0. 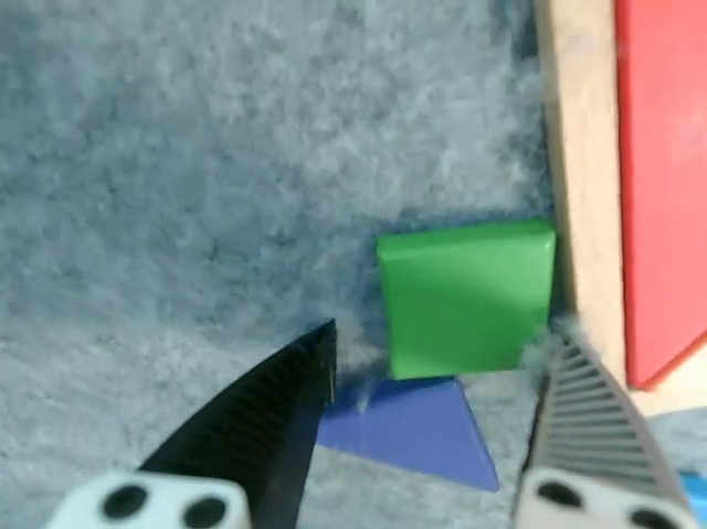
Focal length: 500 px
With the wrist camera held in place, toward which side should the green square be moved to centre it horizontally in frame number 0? left
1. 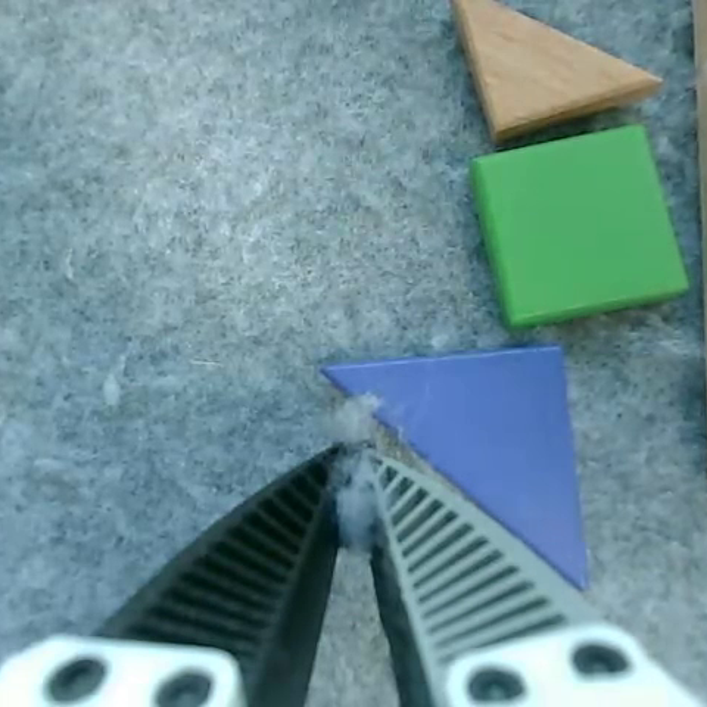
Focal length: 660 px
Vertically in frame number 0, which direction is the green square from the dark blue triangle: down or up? up
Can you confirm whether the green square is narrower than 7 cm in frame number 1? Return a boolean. True
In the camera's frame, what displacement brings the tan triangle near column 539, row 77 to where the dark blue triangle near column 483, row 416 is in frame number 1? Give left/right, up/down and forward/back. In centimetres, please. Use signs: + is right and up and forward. [-1.2, -6.8, -0.7]
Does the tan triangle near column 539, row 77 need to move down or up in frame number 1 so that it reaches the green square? down
